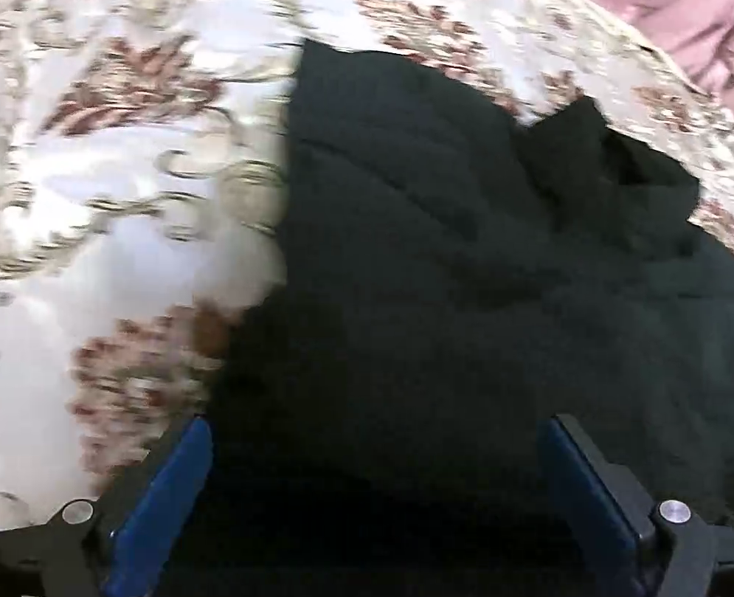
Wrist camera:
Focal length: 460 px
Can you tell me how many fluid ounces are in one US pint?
16 fluid ounces

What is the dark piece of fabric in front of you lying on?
A shiny floral-patterned fabric

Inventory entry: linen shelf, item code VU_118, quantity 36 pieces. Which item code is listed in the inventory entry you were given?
The item code listed is VU_118.

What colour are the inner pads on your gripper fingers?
The inner pads on your gripper fingers are blue.

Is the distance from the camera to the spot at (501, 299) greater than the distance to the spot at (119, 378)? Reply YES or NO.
YES

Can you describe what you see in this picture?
A dark, rumpled cloth item lies on a shiny pale fabric with a floral and scroll pattern, with two gripper fingers at the bottom and a bit of pink fabric in the top right corner.

